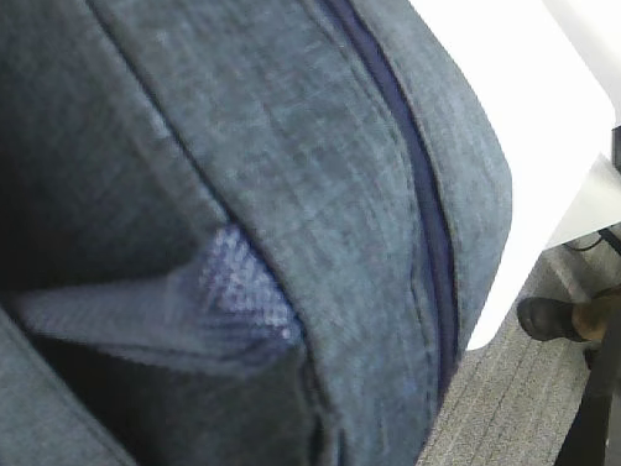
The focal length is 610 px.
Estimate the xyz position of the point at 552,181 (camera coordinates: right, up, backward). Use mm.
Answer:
(227, 49, -565)

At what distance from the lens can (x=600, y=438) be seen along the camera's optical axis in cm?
34.4

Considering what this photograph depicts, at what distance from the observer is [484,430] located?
4.381ft

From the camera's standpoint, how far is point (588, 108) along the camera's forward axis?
66.2 cm

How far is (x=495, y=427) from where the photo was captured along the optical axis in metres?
1.358

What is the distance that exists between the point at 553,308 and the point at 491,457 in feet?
1.325

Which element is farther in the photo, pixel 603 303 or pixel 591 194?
pixel 603 303

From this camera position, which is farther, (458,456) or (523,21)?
(458,456)

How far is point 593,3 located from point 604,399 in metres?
0.498

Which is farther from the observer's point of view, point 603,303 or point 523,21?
point 603,303

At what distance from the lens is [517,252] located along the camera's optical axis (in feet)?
1.617

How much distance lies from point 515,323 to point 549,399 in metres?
0.191

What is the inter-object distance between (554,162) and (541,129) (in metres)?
0.036

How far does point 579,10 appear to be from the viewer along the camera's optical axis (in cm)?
68.4

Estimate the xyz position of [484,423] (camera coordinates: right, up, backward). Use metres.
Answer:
(0.374, -0.408, -1.342)

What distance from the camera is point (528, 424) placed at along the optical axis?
1.420 meters

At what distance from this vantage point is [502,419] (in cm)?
137.6

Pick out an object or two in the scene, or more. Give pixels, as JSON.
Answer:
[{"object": "zipper", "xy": [421, 165]}]
